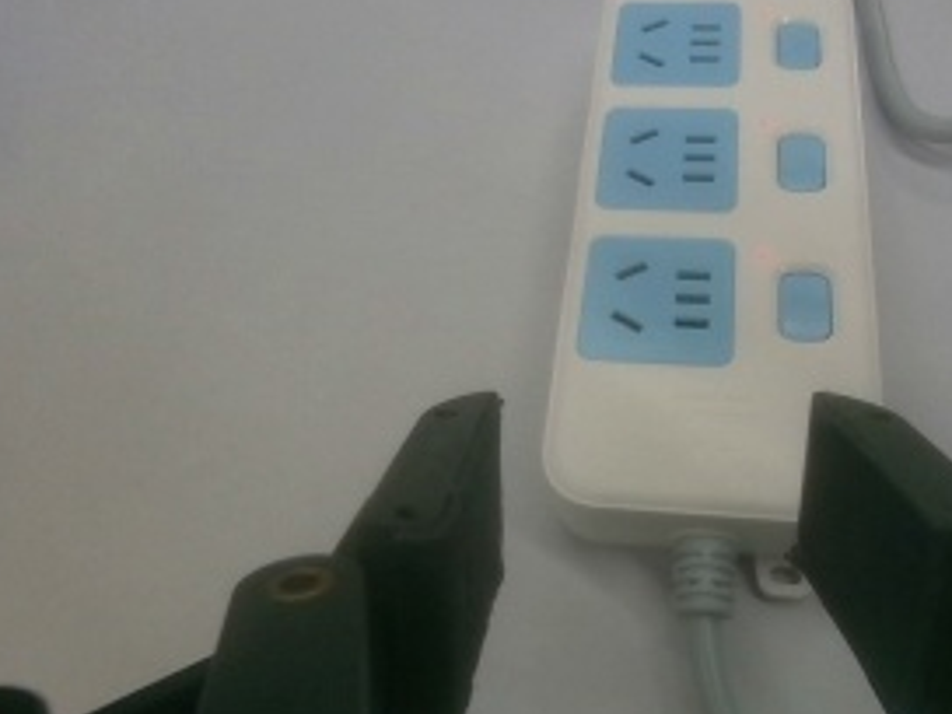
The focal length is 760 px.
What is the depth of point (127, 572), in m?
0.18
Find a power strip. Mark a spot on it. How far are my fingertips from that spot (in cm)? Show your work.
Where the fingertips would meet: pixel (646, 443), depth ~ 11.2 cm
Power strip: pixel (705, 264), depth ~ 17.6 cm
Forward = object depth - fingertip depth = 17.6 - 11.2 = 6.4 cm
Right of the fingertips ~ 1.9 cm
Down from the fingertips ~ -3.8 cm
Total distance = sqrt(forward**2 + right**2 + down**2) = sqrt(6.4**2 + 1.9**2 + (-3.8)**2) = 7.7 cm
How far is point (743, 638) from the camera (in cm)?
16.7
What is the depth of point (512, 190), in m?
0.23
